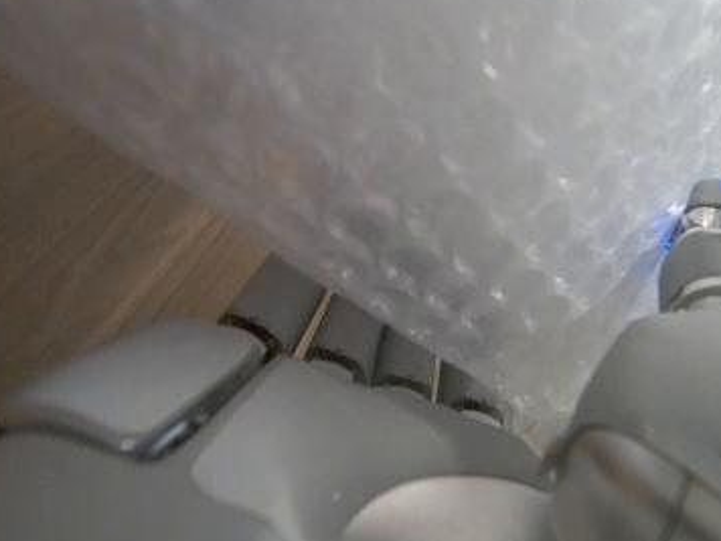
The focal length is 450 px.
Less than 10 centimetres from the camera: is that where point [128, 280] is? no
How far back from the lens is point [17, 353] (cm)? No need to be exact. The camera is 22 centimetres from point [17, 353].
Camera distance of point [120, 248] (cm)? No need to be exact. It's roughly 26 centimetres from the lens.
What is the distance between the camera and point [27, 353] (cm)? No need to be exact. The depth is 22 centimetres.
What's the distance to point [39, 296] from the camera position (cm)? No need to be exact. Depth: 22 centimetres.
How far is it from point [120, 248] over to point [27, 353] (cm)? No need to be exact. I'd say 6 centimetres.
